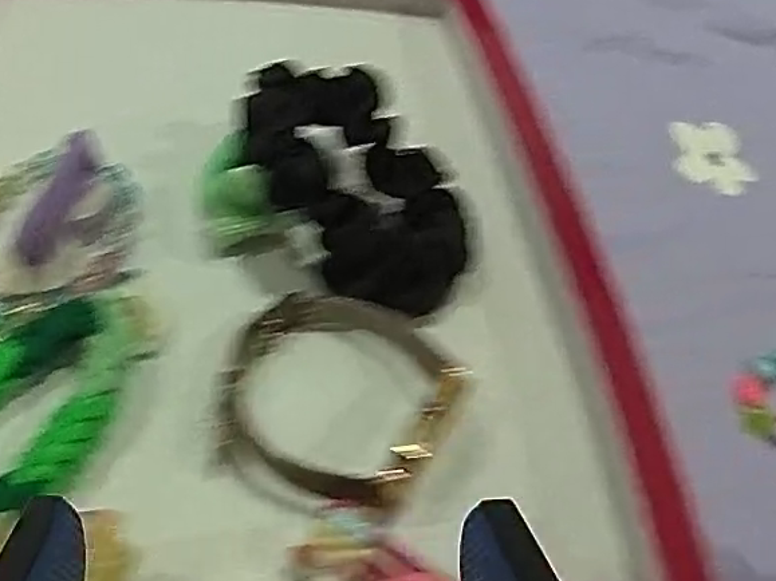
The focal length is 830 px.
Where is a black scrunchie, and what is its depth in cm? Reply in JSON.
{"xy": [402, 256], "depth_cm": 23.1}
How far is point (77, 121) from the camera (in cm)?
26.8
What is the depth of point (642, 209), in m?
0.292
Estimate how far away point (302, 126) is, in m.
0.240
